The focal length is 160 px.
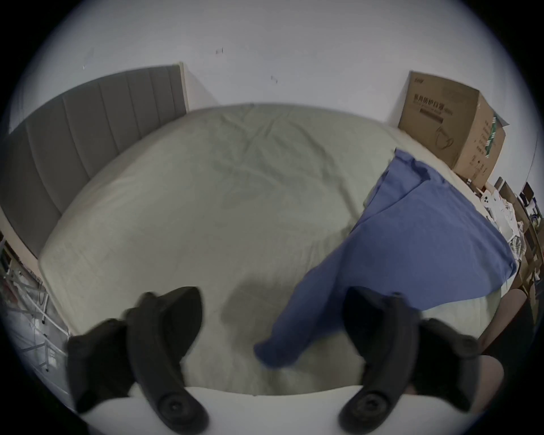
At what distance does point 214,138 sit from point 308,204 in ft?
1.094

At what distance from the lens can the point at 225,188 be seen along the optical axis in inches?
9.16

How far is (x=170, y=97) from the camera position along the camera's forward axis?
61.2cm

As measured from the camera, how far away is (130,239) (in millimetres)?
163

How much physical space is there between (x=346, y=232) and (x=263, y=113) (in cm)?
63.2

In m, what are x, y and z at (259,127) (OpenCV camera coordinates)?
(-0.038, -0.279, 0.442)

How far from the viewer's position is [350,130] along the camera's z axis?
1.595 feet

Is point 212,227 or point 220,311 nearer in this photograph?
point 220,311

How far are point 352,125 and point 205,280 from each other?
2.406ft

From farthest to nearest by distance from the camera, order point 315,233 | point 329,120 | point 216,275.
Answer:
point 329,120
point 315,233
point 216,275

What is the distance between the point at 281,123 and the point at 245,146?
0.724 feet

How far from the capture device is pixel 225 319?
115mm

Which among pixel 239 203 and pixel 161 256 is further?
pixel 239 203

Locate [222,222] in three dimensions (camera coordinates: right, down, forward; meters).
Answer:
(-0.060, 0.005, 0.188)

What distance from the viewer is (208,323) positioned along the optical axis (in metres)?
0.110

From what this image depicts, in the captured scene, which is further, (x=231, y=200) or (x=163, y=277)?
(x=231, y=200)

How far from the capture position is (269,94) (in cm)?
81.2

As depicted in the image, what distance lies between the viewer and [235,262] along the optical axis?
0.153m

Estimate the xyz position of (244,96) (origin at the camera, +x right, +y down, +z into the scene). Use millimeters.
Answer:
(-173, -771, 819)

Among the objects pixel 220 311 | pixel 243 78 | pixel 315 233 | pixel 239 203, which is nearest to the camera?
pixel 220 311

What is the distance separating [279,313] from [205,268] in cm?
8.3

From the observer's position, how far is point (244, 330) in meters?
0.109

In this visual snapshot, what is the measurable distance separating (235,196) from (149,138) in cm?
59.7
